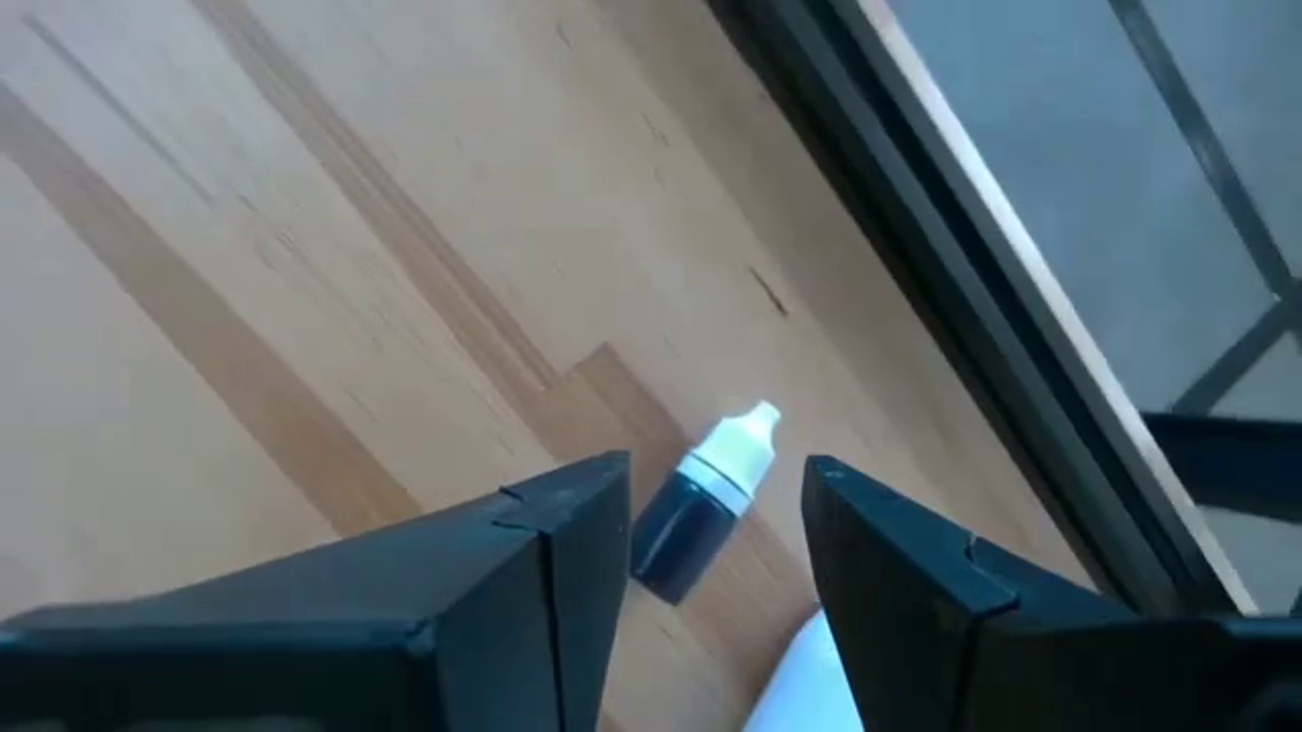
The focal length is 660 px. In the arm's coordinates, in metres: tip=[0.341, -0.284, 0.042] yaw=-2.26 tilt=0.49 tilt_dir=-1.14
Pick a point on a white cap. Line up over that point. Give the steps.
White cap: pixel (735, 448)
Spot straight below the gripper: (675, 466)
Offset right in the picture ≈ 0.012 m
Offset up in the picture ≈ 0.004 m
Picture right, in the arm's axes = (cos(yaw), sin(yaw)) = (cos(-2.26), sin(-2.26)) = (-0.636, -0.772)
Picture up, in the arm's axes = (-sin(yaw), cos(yaw)) = (0.772, -0.636)
Move = offset right × picture right + offset up × picture up = 0.012 × (-0.636, -0.772) + 0.004 × (0.772, -0.636) = (-0.005, -0.012) m
Goal = tip + move = (0.341, -0.284) + (-0.005, -0.012) = (0.336, -0.296) m
Length of the move = √((-0.005)² + (-0.012)²) = 0.013 m
Lined up before the move (within 0.02 m)? 0.013 < 0.02, so yes
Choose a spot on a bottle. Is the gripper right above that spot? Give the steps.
Bottle: pixel (702, 499)
Spot straight below the gripper: (675, 466)
Offset right in the picture ≈ 0.005 m
Offset up in the picture ≈ -0.006 m
Picture right, in the arm's axes = (cos(yaw), sin(yaw)) = (cos(-2.26), sin(-2.26)) = (-0.636, -0.772)
Picture up, in the arm's axes = (-sin(yaw), cos(yaw)) = (0.772, -0.636)
Move = offset right × picture right + offset up × picture up = 0.005 × (-0.636, -0.772) + (-0.006) × (0.772, -0.636) = (-0.008, 0.000) m
Goal = tip + move = (0.341, -0.284) + (-0.008, 0.000) = (0.333, -0.284) m
Length of the move = √((-0.008)² + 0.000²) = 0.008 m
Lined up (within 0.02 m)? 0.008 < 0.02, so yes
